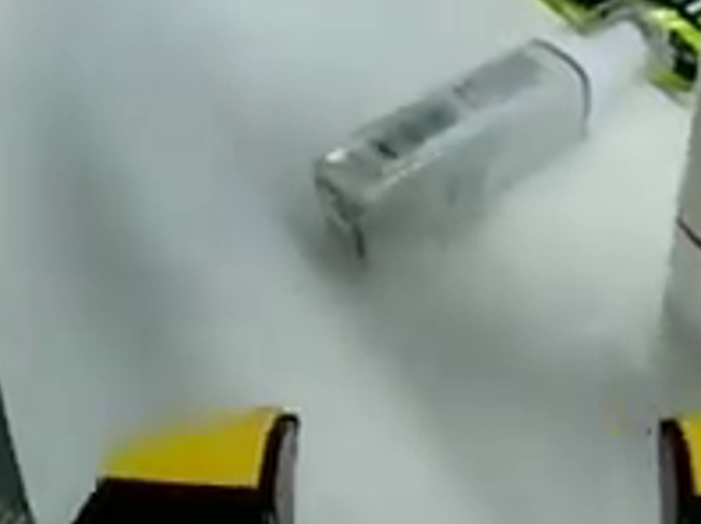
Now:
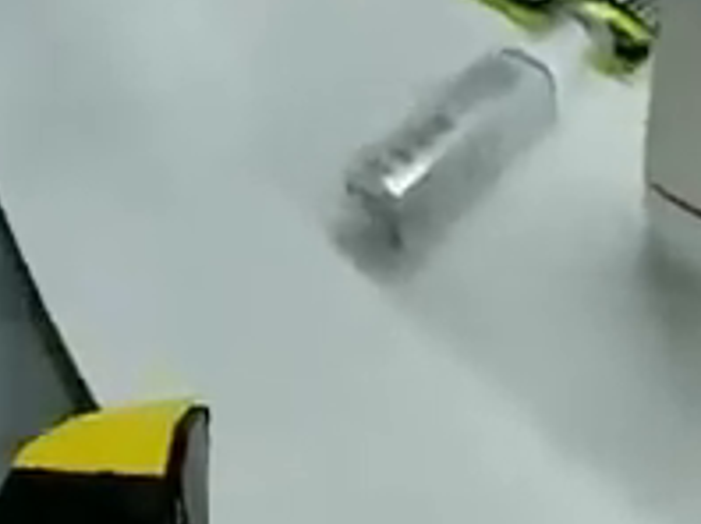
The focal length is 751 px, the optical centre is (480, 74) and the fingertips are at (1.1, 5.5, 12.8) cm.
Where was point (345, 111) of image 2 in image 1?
[345, 95]
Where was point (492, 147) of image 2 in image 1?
[495, 154]
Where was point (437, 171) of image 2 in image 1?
[423, 174]
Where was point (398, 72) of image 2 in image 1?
[419, 61]
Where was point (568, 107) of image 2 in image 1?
[602, 123]
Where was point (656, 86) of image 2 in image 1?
out of view
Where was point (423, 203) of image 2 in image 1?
[399, 210]
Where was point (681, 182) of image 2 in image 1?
out of view
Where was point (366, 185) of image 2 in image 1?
[337, 180]
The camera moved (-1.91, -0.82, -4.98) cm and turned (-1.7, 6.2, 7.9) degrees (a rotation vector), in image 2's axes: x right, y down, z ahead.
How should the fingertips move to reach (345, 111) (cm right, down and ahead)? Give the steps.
In image 1: (345, 95)
Lens distortion: small
Without the rotation = (345, 95) rotated by (1.7, -6.2, -7.9) degrees = (262, 98)
Disparity in x = 262 - 345 = -83 px
Pixels from centre = 262 - 480 = -218 px
Depth = (focal length · move right - pixels from centre · move ahead) / disparity = (751 · (-1.91) - (-218) · (-4.98)) / (-83) = (-1434.41 - 1085.64) / (-83) = -2520.05 / (-83) = 30.4 cm
Right of the camera = (x - centre x) · depth / focal length = (345 - 480) · 30.4 / 751 = -5.5 cm
Down from the camera = (y - centre y) · depth / focal length = (111 - 74) · 30.4 / 751 = 1.5 cm
From the fingertips = (right, down, depth) - fingertips = (-5.5, 1.5, 30.4) - (1.1, 5.5, 12.8) = (-6.6, -4.0, 17.6) cm
Between the fingers? no
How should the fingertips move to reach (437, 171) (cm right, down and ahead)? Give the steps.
In image 1: (423, 174)
Lens distortion: small
Without the rotation = (423, 174) rotated by (1.7, -6.2, -7.9) degrees = (354, 165)
Disparity in x = 354 - 437 = -83 px
Pixels from centre = 354 - 480 = -126 px
Depth = (focal length · move right - pixels from centre · move ahead) / disparity = (751 · (-1.91) - (-126) · (-4.98)) / (-83) = (-1434.41 - 627.48) / (-83) = -2061.89 / (-83) = 24.8 cm
Right of the camera = (x - centre x) · depth / focal length = (437 - 480) · 24.8 / 751 = -1.4 cm
Down from the camera = (y - centre y) · depth / focal length = (171 - 74) · 24.8 / 751 = 3.2 cm
From the fingertips = (right, down, depth) - fingertips = (-1.4, 3.2, 24.8) - (1.1, 5.5, 12.8) = (-2.5, -2.3, 12.0) cm
Between the fingers? no
